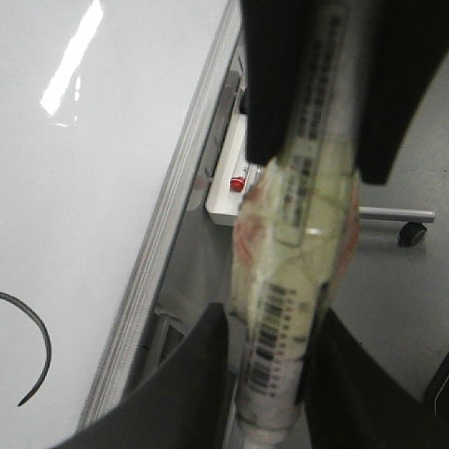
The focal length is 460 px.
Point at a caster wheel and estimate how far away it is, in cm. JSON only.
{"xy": [412, 233], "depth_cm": 114.3}
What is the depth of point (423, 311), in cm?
107.8
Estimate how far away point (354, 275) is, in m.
1.151
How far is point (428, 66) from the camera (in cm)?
7.4
